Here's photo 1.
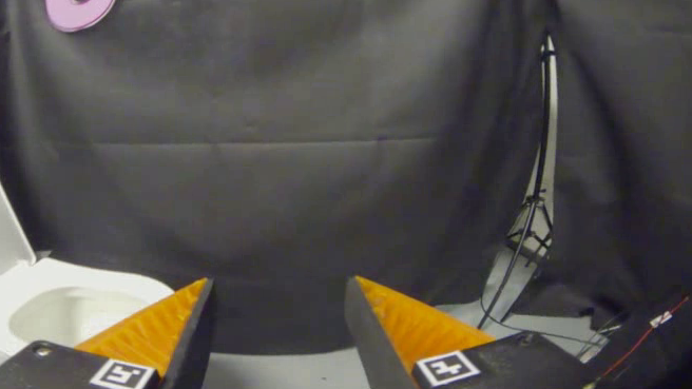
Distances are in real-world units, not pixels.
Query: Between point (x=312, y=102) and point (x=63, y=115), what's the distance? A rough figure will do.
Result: 64 centimetres
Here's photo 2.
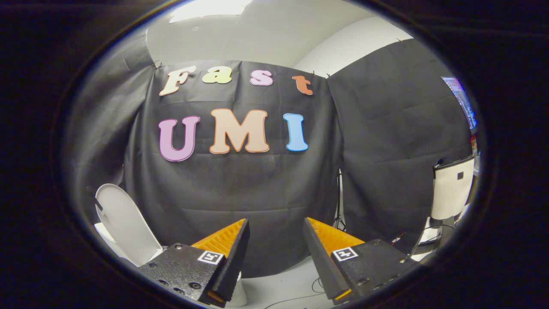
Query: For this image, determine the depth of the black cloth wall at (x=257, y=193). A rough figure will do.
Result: 78 centimetres
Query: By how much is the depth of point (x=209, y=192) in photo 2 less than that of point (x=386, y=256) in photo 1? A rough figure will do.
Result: 14 centimetres
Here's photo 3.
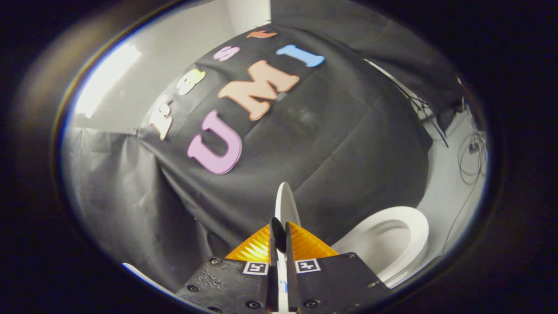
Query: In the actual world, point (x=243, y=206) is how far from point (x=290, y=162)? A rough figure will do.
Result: 37 centimetres
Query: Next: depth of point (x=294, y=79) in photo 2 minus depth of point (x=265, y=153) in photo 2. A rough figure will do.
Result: 21 centimetres
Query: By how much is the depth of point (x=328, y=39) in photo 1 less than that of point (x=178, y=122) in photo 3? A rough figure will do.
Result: 14 centimetres
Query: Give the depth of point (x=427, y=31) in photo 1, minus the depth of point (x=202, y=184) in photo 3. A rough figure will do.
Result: -9 centimetres
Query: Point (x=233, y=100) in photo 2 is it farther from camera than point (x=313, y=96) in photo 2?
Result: no
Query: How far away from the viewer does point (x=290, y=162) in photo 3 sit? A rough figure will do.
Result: 65 centimetres
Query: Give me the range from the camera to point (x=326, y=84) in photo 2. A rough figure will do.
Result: 118 centimetres
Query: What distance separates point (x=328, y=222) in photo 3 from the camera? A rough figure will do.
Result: 63 centimetres
